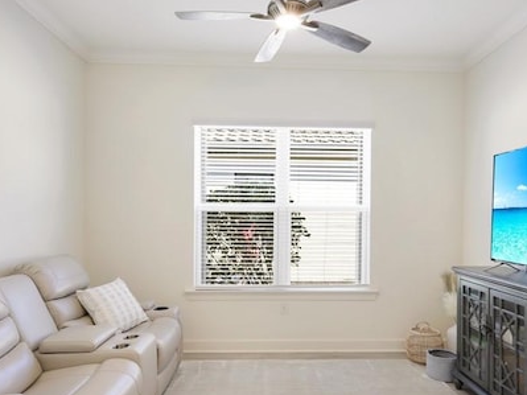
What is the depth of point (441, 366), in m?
3.500
